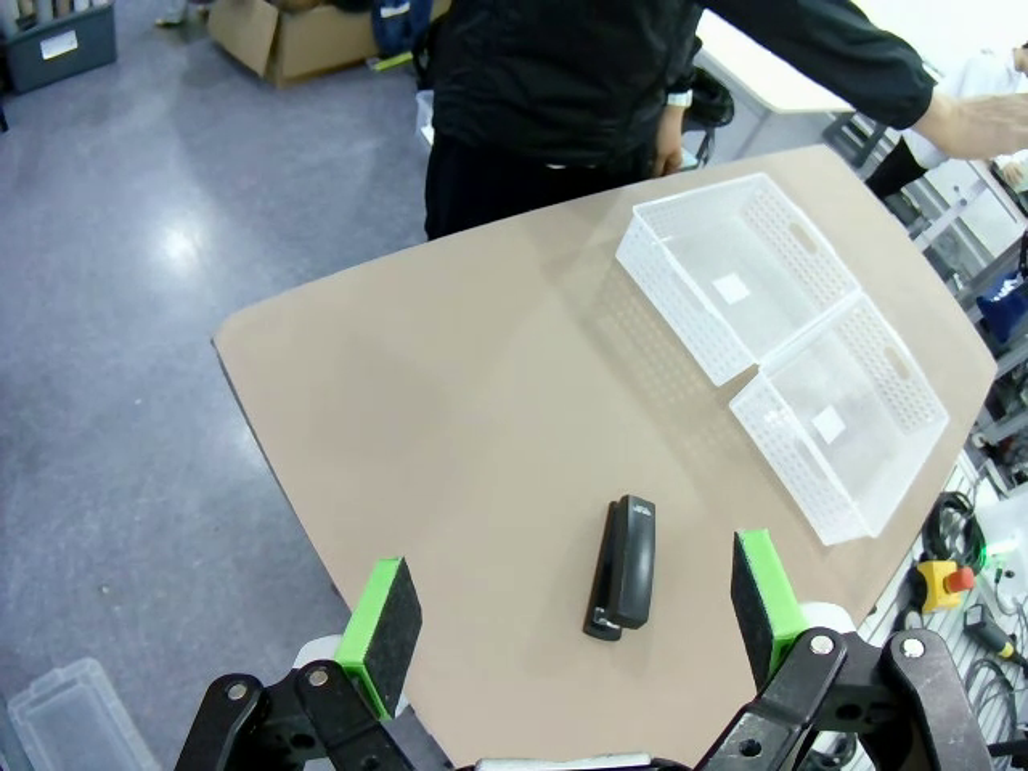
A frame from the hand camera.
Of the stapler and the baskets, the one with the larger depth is the baskets.
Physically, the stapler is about 12.1 centimetres in length.
